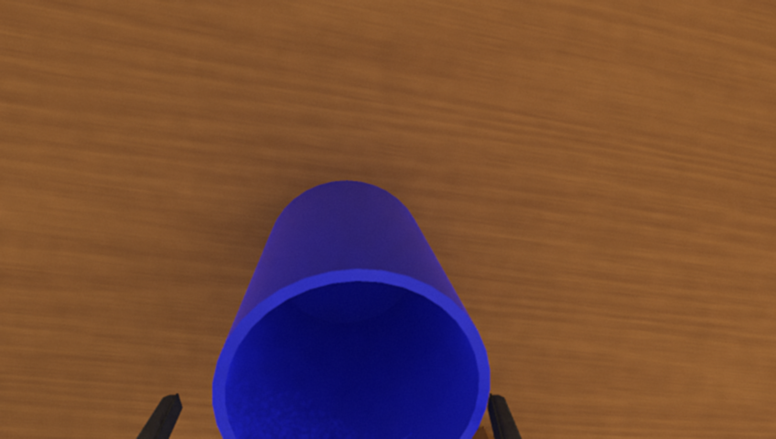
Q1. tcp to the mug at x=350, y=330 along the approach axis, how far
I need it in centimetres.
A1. 5.5 cm.

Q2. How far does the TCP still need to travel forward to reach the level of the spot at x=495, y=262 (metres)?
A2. 0.079 m.

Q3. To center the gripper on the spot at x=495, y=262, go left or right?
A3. Right.

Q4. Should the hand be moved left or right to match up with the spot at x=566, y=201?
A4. Right.

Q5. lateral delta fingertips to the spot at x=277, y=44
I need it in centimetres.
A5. Left: 2.5 cm.

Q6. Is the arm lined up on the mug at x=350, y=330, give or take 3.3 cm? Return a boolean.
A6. True

